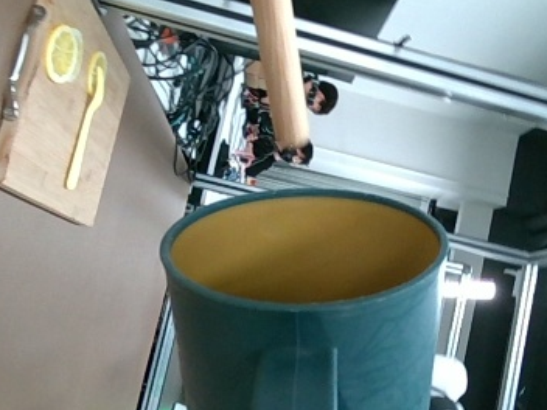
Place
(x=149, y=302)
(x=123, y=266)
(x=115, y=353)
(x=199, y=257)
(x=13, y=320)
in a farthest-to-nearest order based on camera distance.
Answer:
(x=149, y=302)
(x=115, y=353)
(x=123, y=266)
(x=13, y=320)
(x=199, y=257)

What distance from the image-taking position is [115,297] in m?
1.256

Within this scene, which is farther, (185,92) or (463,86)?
(185,92)

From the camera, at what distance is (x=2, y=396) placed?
758mm

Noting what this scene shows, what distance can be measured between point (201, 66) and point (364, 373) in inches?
51.59

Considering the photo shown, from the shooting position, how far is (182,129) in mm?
1596

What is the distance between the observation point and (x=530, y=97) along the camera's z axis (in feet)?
2.529

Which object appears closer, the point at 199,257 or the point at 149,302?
the point at 199,257

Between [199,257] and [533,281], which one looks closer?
[199,257]

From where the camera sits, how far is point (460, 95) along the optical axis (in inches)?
30.05

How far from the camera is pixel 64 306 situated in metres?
0.931

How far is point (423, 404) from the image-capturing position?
155 millimetres

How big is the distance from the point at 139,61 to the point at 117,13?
0.172 metres

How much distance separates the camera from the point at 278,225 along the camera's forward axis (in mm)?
193

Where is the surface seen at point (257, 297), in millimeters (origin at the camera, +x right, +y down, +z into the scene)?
(-5, 30, 195)

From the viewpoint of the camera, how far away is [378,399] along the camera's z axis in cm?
14.0

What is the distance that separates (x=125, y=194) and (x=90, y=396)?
424 millimetres

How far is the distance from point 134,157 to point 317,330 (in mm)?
1066

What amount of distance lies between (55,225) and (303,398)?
29.81 inches

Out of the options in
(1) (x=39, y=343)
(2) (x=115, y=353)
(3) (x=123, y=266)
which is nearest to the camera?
(1) (x=39, y=343)

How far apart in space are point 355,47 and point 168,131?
0.737 metres

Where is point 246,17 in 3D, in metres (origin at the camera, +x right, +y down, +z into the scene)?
(-0.031, -0.225, 0.751)

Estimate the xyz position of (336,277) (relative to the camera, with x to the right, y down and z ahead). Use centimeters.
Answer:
(2.1, 2.4, 19.7)
